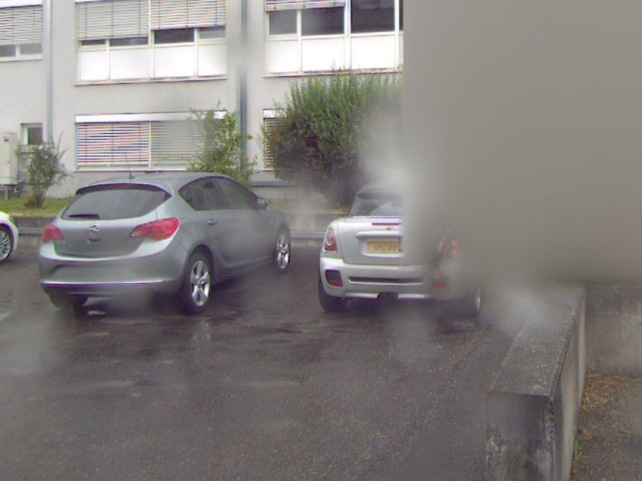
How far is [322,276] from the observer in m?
8.04

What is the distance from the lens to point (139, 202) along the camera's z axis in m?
7.98

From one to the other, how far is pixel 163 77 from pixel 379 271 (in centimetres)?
1292

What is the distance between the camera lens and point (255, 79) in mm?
18715

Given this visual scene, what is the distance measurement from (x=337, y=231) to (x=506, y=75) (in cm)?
1061

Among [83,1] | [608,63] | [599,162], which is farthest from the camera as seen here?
[83,1]

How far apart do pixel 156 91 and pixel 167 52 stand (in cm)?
102

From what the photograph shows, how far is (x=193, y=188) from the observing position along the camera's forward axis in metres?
8.32

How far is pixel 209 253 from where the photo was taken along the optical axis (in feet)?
29.2

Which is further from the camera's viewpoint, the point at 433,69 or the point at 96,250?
the point at 433,69

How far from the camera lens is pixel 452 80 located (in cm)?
1753

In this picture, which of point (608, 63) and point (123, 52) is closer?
point (608, 63)

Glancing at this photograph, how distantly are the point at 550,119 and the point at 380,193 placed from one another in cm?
1042

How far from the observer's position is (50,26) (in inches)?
786

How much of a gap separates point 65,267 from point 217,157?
28.6 ft

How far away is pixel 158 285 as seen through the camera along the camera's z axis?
8.04 m

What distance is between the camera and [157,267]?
8012mm

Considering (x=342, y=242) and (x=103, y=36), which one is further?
(x=103, y=36)

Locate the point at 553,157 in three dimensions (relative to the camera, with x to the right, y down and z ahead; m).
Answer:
(5.23, -1.80, 17.18)

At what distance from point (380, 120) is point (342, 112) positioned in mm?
724

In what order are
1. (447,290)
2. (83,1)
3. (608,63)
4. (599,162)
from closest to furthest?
(447,290)
(599,162)
(608,63)
(83,1)

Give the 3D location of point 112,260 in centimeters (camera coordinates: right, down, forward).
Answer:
(-217, 19, 807)

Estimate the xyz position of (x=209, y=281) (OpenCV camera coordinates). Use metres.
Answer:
(-1.44, 0.51, 10.10)
